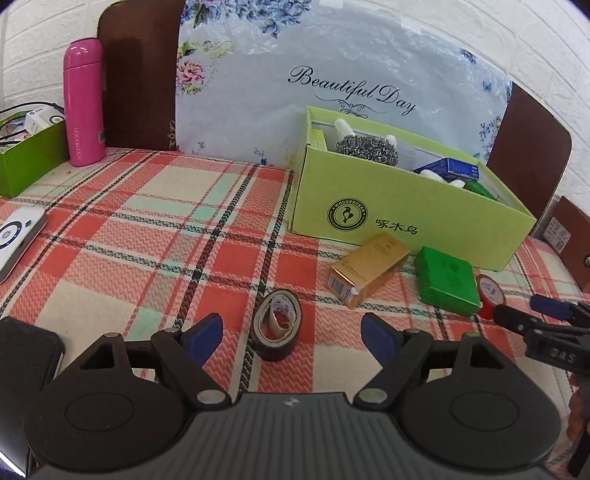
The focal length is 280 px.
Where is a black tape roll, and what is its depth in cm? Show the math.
Pixel: (279, 300)
Endpoints: (253, 319), (298, 330)
Size in the image = √((298 - 253)² + (330 - 319)²) = 46 px
Actual size ≈ 2.8 cm
Depth = focal length · actual size / size in the image = 280 · 2.8 / 46 = 17.0 cm
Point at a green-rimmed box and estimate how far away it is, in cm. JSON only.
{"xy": [345, 199], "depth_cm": 22.6}
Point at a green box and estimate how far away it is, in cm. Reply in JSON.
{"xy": [447, 287], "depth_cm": 21.0}
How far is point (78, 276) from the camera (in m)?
0.168
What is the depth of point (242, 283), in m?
0.202
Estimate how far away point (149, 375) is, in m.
0.130
